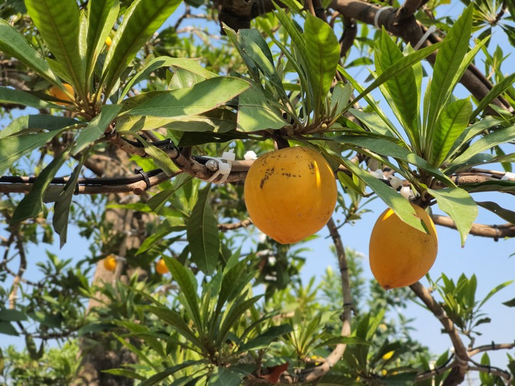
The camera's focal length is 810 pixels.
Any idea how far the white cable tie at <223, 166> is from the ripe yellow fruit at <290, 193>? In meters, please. Somewhere around 0.121 meters.
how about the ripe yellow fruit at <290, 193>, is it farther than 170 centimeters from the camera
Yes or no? no
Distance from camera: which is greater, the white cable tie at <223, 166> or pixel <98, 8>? The white cable tie at <223, 166> sits farther back.
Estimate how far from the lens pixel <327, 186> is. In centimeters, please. The camera is 75.1 centimeters from pixel <327, 186>.
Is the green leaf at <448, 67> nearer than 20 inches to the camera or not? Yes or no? no
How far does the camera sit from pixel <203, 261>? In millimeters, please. About 1022 millimeters.
